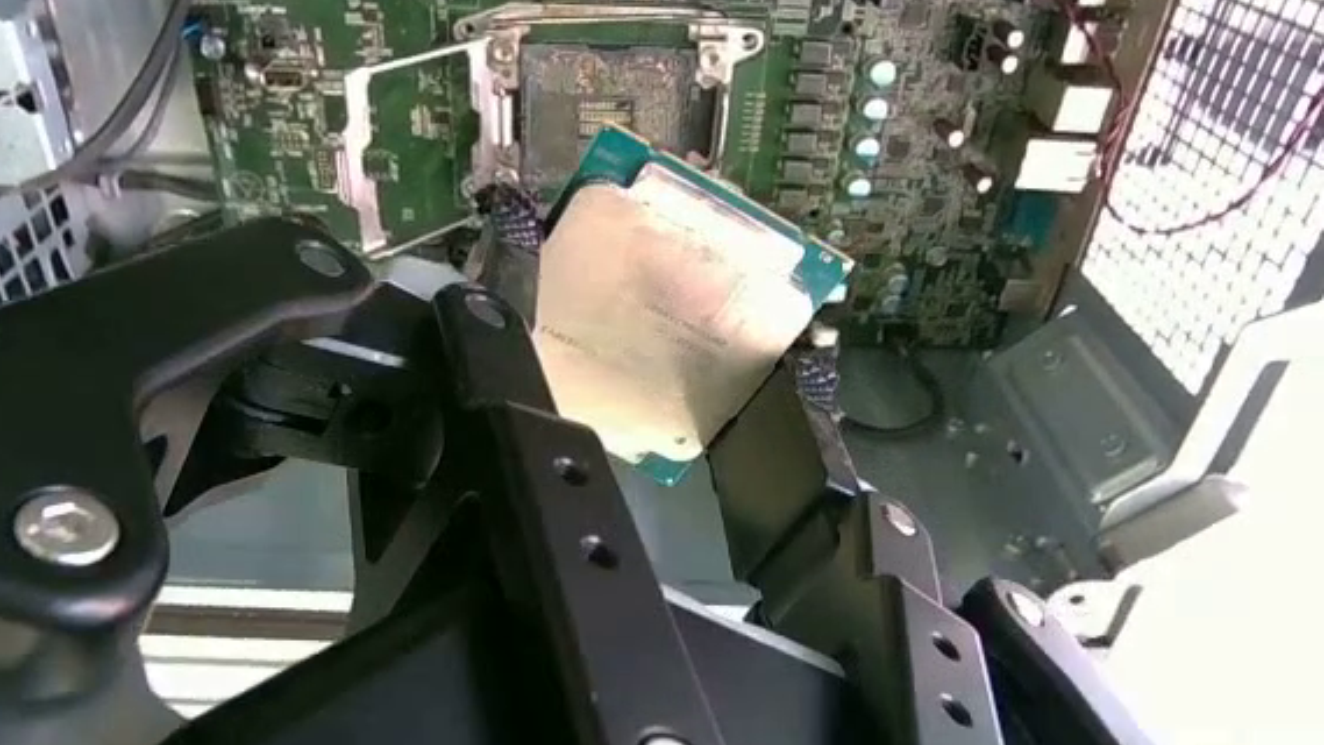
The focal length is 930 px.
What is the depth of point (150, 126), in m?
0.342
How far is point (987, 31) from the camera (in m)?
0.296
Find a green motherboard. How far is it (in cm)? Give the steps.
Pixel: (431, 15)
Endpoints: (198, 89), (1022, 89)
Size in pixels = 1022 - 198 = 824 px
Real size ≈ 28.4 cm
Depth = focal length × real size / size in pixels = 930 × 28.4 / 824 = 32.1 cm
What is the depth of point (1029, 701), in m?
0.102
